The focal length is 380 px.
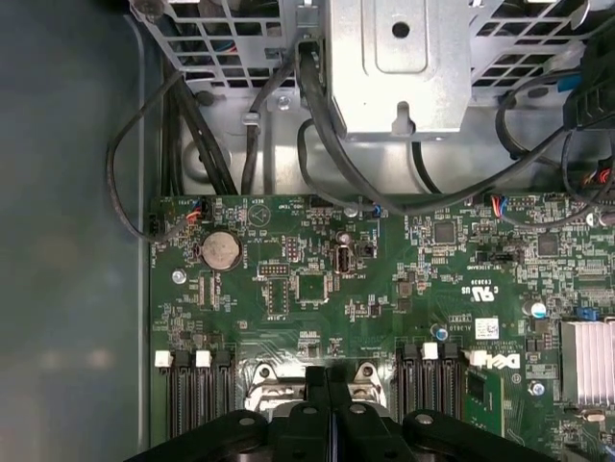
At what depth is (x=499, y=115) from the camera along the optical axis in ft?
0.664

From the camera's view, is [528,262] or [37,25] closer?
[37,25]

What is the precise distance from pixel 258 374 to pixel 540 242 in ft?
0.562

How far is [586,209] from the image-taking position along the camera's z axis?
0.198m

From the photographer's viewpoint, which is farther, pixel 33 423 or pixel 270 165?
pixel 270 165

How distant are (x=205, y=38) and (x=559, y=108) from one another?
0.683 feet

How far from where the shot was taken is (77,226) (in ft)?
0.481

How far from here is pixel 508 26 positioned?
16.0 cm

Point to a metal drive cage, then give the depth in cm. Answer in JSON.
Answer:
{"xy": [404, 58], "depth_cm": 13.0}

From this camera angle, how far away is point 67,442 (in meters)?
0.139

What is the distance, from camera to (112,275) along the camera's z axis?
175 millimetres

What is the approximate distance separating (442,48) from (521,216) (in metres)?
0.122

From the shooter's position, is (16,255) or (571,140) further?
(571,140)

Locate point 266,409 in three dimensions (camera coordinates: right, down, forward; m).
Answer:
(-0.020, 0.090, 0.197)

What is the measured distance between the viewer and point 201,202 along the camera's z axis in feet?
0.633

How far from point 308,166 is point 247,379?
12.5 centimetres

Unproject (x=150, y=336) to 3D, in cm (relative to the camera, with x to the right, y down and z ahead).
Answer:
(-8.4, 5.5, 20.7)

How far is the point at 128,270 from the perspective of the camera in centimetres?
19.0
